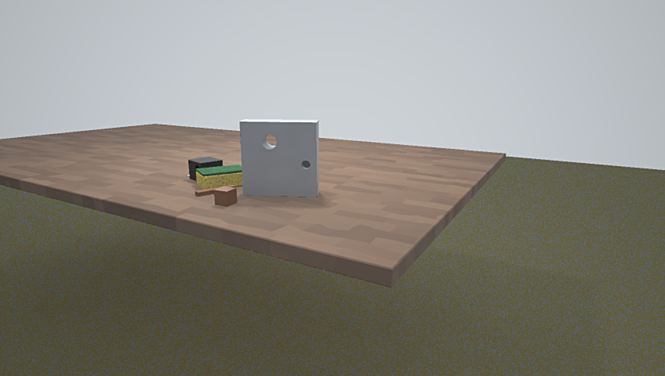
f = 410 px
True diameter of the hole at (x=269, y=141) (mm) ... 32 mm
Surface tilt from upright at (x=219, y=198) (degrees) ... 0°
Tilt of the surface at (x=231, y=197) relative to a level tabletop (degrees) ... 90°
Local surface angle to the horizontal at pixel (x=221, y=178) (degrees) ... 89°
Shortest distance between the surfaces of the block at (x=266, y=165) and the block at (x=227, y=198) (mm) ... 51 mm
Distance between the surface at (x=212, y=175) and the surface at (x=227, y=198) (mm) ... 152 mm
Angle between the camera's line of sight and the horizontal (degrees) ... 15°
